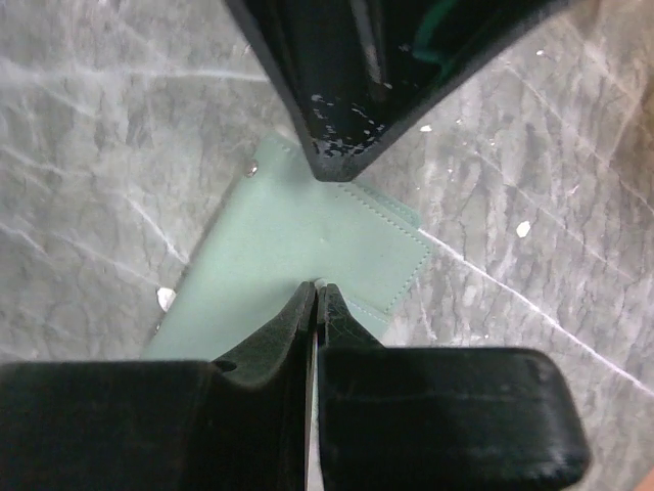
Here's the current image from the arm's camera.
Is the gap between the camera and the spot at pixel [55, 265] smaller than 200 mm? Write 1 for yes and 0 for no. 1
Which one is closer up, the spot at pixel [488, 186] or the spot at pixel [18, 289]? spot at pixel [18, 289]
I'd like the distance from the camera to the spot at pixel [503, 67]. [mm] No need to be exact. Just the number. 165
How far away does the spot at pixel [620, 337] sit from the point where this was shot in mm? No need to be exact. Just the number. 218
